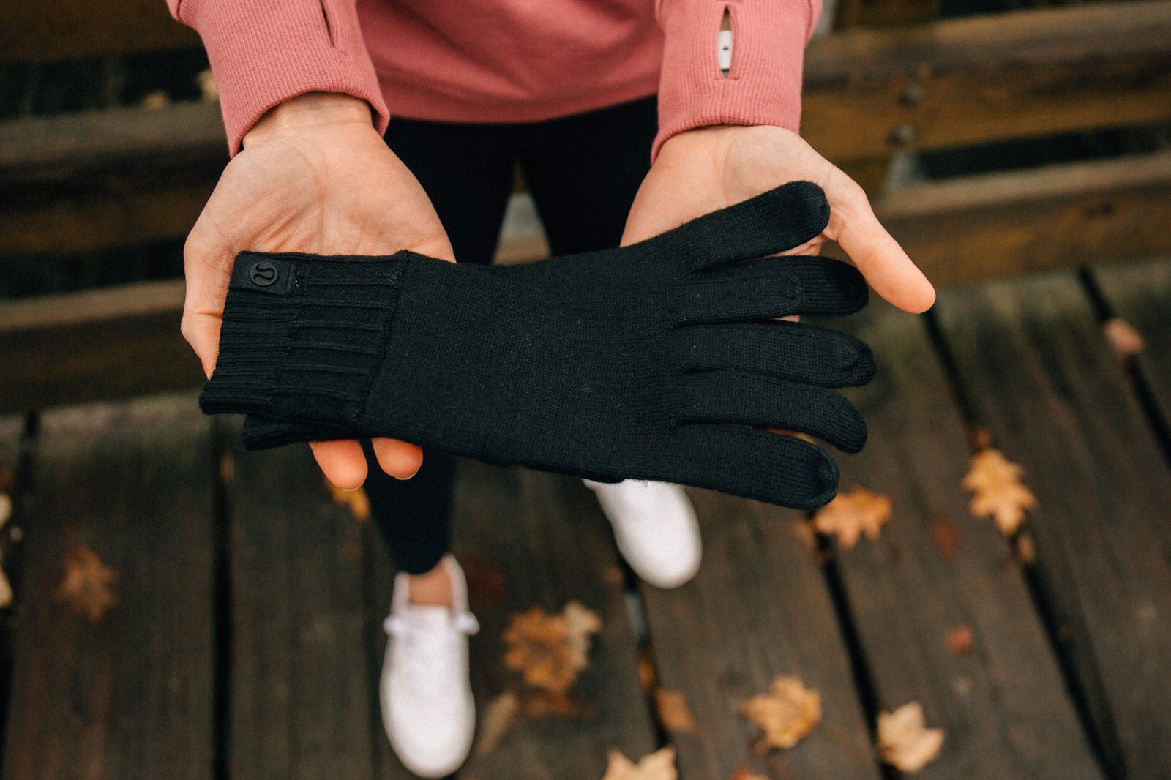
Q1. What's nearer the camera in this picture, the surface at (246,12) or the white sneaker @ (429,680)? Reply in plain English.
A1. The surface at (246,12) is the nearer one.

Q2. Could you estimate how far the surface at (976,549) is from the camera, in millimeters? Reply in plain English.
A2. 1190 mm.

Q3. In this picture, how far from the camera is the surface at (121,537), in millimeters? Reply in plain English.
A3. Maybe 1191 mm.

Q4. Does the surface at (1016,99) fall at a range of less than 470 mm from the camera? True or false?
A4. False.

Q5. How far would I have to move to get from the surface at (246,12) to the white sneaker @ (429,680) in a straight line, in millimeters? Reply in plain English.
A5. About 592 mm apart.

